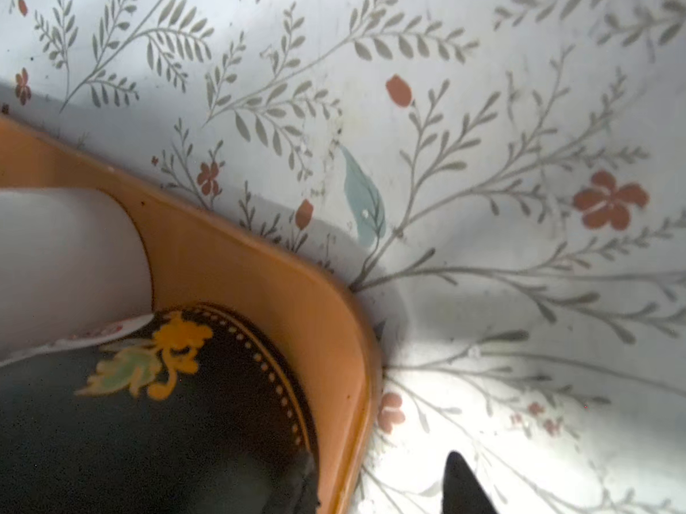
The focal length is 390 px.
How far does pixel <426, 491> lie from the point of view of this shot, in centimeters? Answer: 12.6 centimeters
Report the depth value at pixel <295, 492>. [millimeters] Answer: 80 millimeters
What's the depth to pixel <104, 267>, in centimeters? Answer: 15.9 centimeters
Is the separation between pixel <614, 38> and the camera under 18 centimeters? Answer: Yes
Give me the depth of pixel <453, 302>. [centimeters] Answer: 11.4 centimeters
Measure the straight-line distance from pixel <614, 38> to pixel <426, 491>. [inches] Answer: 5.2 inches
